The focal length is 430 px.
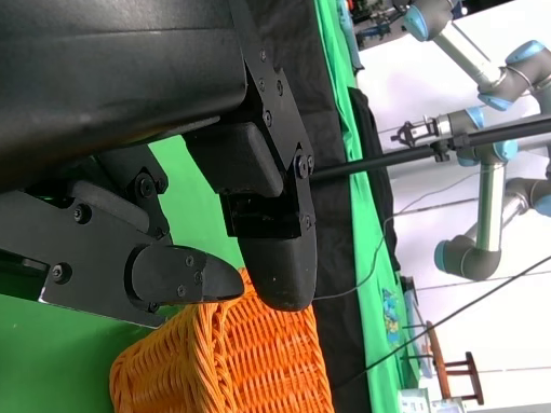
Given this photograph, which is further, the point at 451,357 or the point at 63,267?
the point at 451,357

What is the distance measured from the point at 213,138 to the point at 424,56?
201.7 cm

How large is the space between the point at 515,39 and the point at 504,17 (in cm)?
10.3

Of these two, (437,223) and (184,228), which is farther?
(437,223)

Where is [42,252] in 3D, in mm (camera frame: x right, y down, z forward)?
(-46, 9, 81)

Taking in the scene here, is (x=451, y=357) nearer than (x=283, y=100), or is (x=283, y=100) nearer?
(x=283, y=100)

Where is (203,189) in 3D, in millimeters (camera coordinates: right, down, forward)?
(-70, -17, 408)

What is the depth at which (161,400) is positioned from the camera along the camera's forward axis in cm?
21.0

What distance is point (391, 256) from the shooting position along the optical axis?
1.236 m

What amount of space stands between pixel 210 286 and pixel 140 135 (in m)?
0.071

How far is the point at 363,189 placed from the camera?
3.013 feet

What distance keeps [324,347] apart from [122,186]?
2.619ft

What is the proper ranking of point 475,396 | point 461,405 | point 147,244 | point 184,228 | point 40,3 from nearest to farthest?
point 40,3, point 147,244, point 184,228, point 461,405, point 475,396

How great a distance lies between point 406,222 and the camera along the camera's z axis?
6.478ft

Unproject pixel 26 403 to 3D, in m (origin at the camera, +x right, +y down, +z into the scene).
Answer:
(-0.116, 0.092, 0.187)

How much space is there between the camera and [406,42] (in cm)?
191.3

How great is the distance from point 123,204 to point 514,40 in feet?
6.809

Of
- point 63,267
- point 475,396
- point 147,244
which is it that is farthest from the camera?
point 475,396

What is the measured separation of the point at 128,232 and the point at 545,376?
7.161 ft

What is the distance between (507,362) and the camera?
6.078ft

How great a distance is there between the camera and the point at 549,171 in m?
1.551

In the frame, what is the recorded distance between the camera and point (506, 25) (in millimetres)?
1787

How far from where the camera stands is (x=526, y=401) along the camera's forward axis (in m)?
1.823
